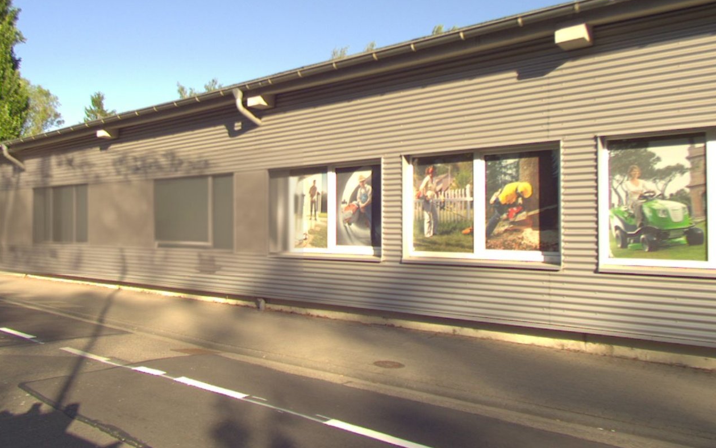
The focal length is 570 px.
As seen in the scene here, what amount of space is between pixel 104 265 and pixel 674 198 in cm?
1121

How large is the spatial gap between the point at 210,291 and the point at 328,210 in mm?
3082

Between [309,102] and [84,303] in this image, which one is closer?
[309,102]

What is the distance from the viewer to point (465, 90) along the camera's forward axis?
754 cm

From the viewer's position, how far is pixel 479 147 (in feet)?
24.3

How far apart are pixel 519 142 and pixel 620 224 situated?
1439mm

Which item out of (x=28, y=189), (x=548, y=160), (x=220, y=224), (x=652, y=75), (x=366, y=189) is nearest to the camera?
(x=652, y=75)

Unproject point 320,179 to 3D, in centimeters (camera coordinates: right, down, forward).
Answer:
(-62, -69, 914)

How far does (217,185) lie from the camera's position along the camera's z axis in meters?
11.0

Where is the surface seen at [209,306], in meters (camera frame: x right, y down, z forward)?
(-2.87, 1.55, 10.72)

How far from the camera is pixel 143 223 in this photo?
1260 centimetres

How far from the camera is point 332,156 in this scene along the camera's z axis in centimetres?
879

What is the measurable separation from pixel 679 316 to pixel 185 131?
8706 mm

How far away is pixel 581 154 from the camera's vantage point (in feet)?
22.1

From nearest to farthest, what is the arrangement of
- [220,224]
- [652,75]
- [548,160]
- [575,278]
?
1. [652,75]
2. [575,278]
3. [548,160]
4. [220,224]

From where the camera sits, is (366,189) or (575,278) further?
(366,189)

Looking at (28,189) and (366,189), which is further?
(28,189)

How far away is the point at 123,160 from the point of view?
40.3ft

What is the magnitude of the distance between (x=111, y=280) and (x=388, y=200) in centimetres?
770

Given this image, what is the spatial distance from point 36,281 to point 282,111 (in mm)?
10201

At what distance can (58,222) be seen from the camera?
14073 millimetres

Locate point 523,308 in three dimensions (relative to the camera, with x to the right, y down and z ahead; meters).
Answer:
(1.98, 1.00, 7.11)

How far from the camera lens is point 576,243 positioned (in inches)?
267
